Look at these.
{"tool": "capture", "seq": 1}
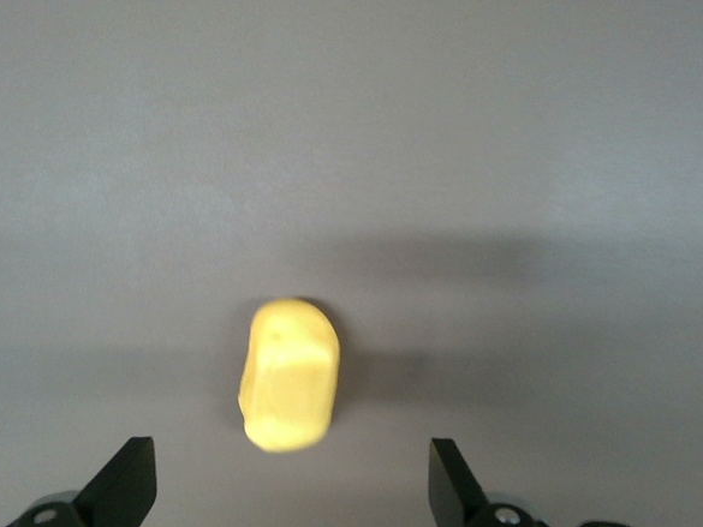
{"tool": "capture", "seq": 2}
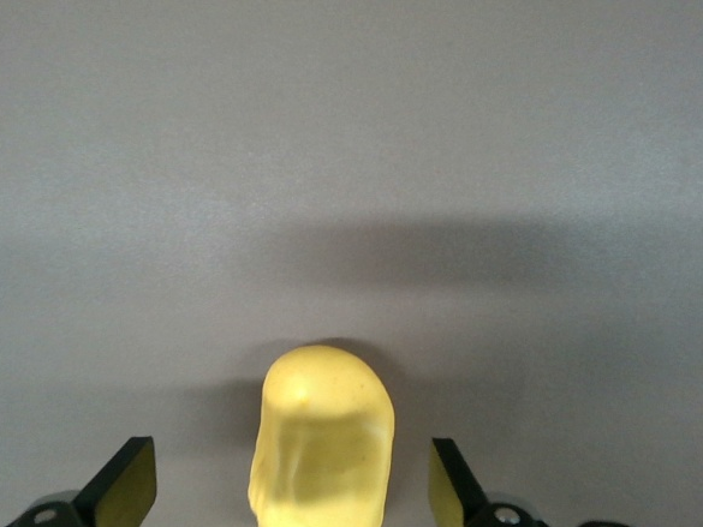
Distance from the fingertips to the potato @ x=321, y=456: 11 mm.
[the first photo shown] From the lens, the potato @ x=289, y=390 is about 258 mm away.
